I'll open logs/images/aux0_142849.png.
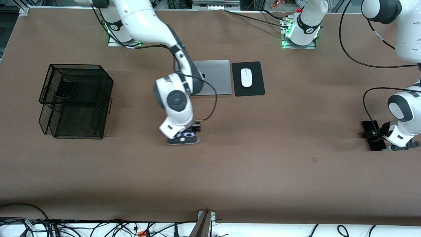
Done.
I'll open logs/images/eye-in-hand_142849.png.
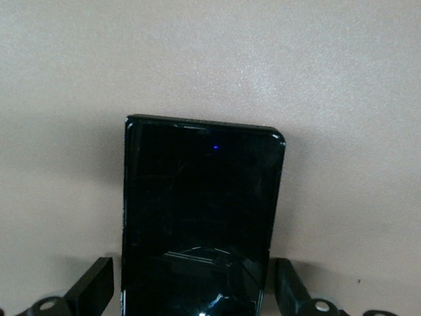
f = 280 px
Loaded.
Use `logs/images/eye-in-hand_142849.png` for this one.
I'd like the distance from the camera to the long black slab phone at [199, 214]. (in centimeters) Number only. 12
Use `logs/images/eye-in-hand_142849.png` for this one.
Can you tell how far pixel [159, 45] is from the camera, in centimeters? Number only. 13
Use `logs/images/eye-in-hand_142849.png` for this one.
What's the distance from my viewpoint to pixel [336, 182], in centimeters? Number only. 13
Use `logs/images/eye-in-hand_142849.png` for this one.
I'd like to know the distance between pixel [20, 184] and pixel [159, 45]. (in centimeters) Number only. 10
